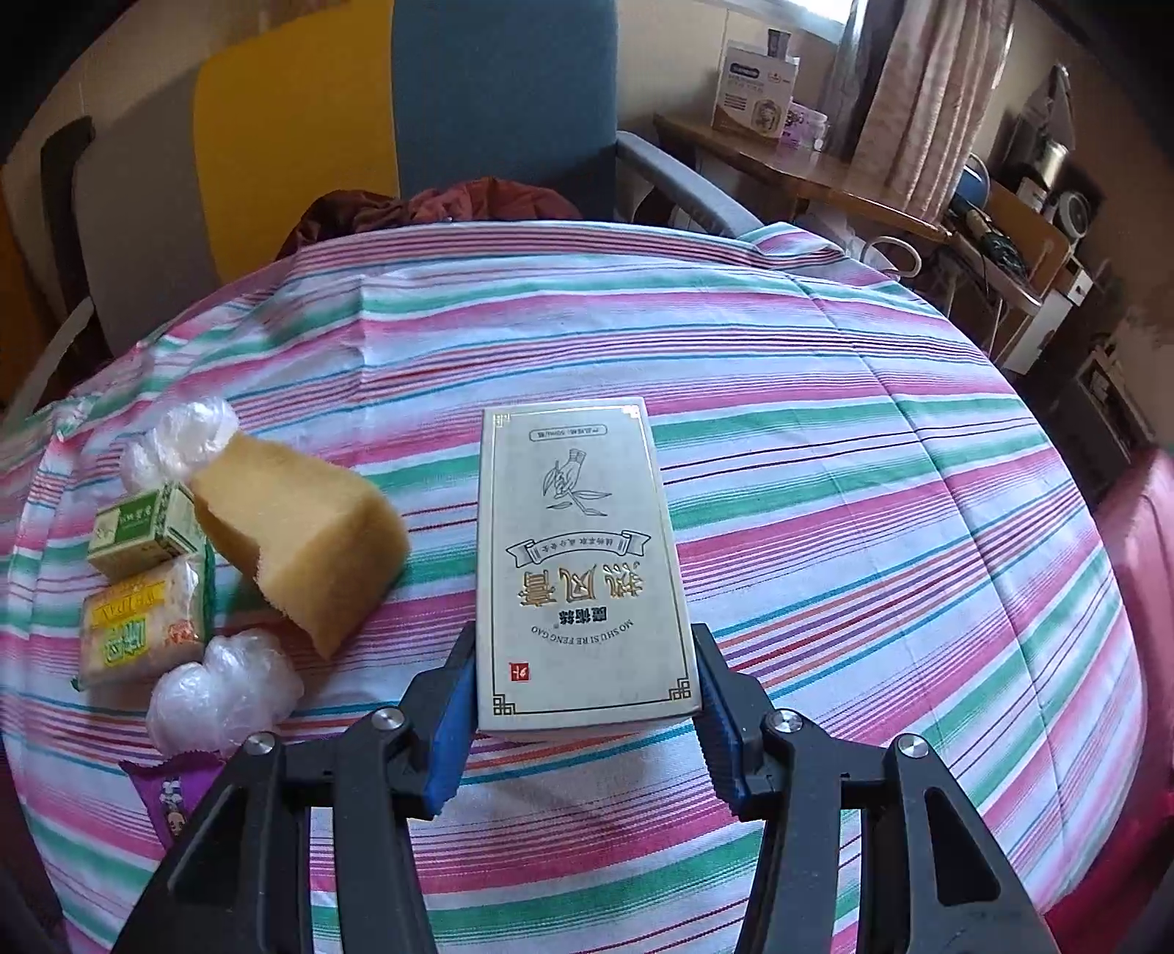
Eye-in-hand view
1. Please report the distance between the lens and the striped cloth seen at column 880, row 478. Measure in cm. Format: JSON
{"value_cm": 21.4}
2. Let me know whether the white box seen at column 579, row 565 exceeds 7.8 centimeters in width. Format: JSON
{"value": false}
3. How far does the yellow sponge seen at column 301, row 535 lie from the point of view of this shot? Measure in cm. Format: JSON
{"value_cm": 12.2}
